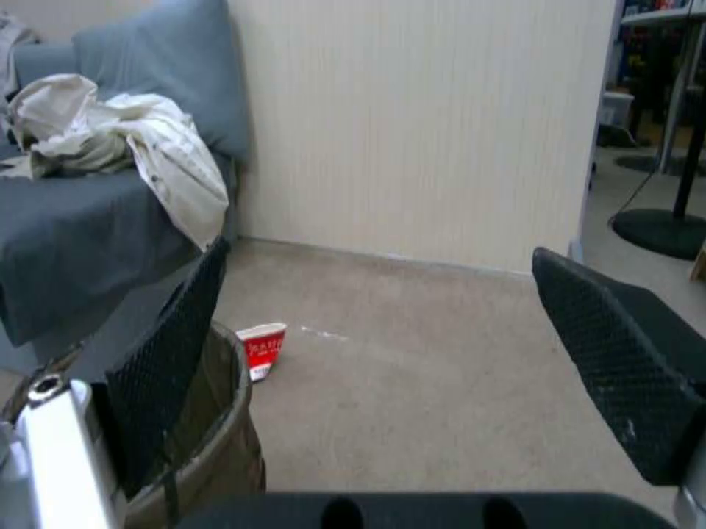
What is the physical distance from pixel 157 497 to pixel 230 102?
42.14 inches

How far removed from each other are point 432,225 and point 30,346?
3.508ft

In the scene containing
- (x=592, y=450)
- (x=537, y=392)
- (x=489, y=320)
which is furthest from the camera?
(x=489, y=320)

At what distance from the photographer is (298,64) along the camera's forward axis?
3.879 ft

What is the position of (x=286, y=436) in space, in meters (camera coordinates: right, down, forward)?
(-0.128, 0.245, 0.676)

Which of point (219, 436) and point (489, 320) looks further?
point (489, 320)

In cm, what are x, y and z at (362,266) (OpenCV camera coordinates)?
(2.5, 0.7, 123.3)

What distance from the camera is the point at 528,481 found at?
0.592 meters

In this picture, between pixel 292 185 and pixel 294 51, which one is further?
pixel 292 185

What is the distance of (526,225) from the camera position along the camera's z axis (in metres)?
1.120

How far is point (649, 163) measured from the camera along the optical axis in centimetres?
237.9

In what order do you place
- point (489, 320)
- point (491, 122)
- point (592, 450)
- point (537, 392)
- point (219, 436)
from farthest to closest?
point (491, 122) → point (489, 320) → point (537, 392) → point (592, 450) → point (219, 436)

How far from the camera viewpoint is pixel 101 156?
98.4 centimetres

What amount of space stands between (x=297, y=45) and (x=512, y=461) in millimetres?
1063

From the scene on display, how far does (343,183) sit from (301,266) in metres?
0.260

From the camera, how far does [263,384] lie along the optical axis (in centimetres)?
79.0

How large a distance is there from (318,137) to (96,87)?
27.80 inches

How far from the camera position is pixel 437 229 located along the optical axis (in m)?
1.203

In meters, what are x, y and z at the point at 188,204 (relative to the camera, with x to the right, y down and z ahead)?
(-0.475, -0.127, 1.028)

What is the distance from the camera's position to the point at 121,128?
3.345 ft

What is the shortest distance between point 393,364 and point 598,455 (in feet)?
1.324

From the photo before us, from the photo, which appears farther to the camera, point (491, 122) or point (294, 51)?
point (294, 51)

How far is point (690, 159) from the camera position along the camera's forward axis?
1.319 m
